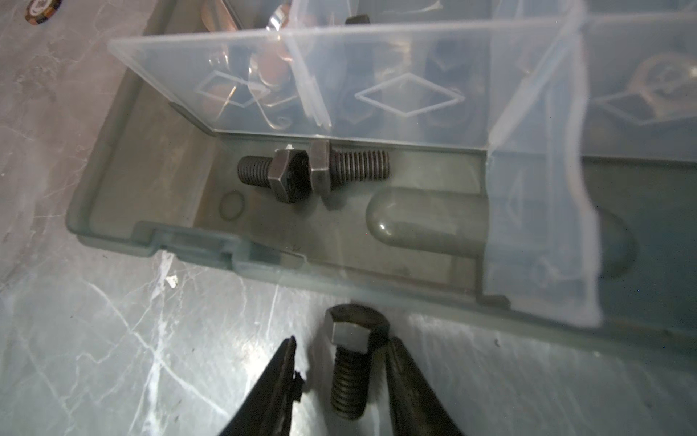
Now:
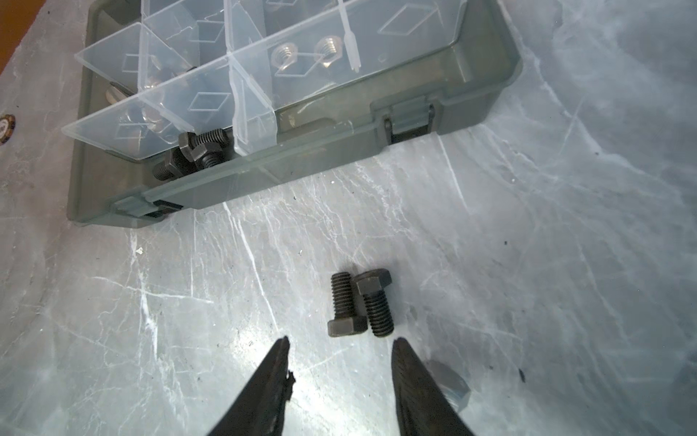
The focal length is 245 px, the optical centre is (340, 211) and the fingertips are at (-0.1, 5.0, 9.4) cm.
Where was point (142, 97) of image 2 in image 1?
[290, 41]
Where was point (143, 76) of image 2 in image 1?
[299, 2]
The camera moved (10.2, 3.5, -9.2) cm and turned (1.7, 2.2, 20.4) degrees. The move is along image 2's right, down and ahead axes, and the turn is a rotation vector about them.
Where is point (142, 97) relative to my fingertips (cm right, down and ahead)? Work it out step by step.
Same point in image 1: (290, 41)
Lens distortion: small
With the camera's turn undone = (290, 41) rotated by (-1.7, -2.2, -20.4) degrees = (227, 79)
Shift in x = 227 - 142 = 85 px
Pixels from centre = 227 - 340 = -113 px
Depth = (focal length · move right - pixels from centre · move ahead) / shift = (245 · 10.2 - (-113) · (-9.2)) / 85 = (2499 - 1039.6) / 85 = 1459.4 / 85 = 17.2 cm
Right of the camera ≈ -14.0 cm
Down from the camera ≈ -7.5 cm
From the fingertips = (right, down, depth) - fingertips = (-14.0, -7.5, 17.2) - (-0.1, 5.0, 9.4) = (-13.9, -12.5, 7.8) cm
Is that point where the fingertips would close? no
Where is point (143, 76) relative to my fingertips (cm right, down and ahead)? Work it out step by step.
Same point in image 1: (299, 2)
Lens distortion: small
With the camera's turn undone = (299, 2) rotated by (-1.7, -2.2, -20.4) degrees = (222, 40)
Shift in x = 222 - 143 = 79 px
Pixels from centre = 222 - 340 = -118 px
Depth = (focal length · move right - pixels from centre · move ahead) / shift = (245 · 10.2 - (-118) · (-9.2)) / 79 = (2499 - 1085.6) / 79 = 1413.4 / 79 = 17.9 cm
Right of the camera ≈ -14.5 cm
Down from the camera ≈ -9.3 cm
From the fingertips = (right, down, depth) - fingertips = (-14.5, -9.3, 17.9) - (-0.1, 5.0, 9.4) = (-14.4, -14.3, 8.5) cm
Is that point where the fingertips would close? no
